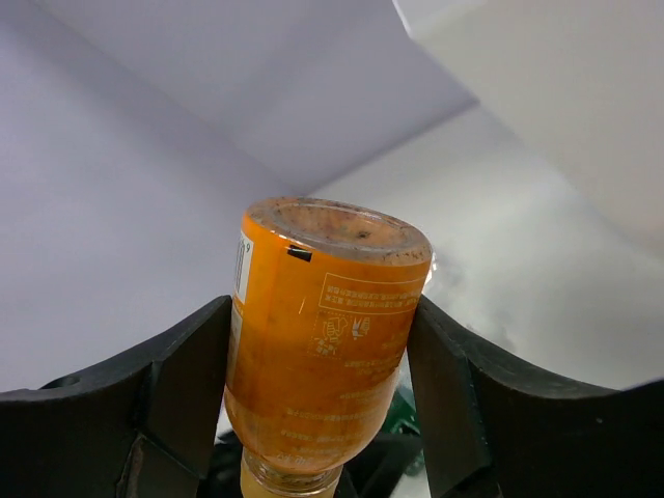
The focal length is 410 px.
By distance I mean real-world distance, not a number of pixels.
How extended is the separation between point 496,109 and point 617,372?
23.0cm

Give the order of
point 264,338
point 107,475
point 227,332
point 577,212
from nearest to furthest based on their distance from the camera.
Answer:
point 107,475, point 264,338, point 227,332, point 577,212

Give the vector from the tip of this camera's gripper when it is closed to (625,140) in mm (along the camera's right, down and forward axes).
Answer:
(147, -74, 49)

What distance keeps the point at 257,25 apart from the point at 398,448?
636 millimetres

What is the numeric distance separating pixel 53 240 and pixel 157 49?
1.277 ft

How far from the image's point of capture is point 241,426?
0.128m

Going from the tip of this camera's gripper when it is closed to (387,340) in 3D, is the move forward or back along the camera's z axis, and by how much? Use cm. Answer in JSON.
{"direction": "back", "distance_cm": 3.3}

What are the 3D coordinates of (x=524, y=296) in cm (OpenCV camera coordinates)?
(18.8, 4.3, 40.2)

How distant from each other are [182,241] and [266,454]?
30.24 inches

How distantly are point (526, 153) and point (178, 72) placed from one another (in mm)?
643

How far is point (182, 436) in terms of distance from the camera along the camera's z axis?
97mm

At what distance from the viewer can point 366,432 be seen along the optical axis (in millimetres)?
128

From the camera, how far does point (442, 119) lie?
700mm

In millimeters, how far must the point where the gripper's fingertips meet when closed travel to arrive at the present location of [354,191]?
689

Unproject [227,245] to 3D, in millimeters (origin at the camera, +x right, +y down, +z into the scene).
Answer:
(-231, -15, 892)

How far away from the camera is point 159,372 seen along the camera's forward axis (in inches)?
3.34

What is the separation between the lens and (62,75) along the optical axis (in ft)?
2.482

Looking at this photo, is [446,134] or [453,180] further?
[446,134]

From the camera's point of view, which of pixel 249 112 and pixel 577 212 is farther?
pixel 249 112

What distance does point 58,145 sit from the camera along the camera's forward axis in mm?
727

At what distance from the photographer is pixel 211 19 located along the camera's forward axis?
662 millimetres

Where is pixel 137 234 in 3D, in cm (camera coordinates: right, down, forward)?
(-37.6, -3.3, 78.1)

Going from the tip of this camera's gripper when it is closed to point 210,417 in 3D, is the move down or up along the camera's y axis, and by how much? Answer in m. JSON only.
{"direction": "down", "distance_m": 0.029}

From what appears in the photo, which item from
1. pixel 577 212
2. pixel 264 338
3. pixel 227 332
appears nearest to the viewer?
pixel 264 338

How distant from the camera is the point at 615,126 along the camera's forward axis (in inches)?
7.51

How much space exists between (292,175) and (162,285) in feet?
1.244
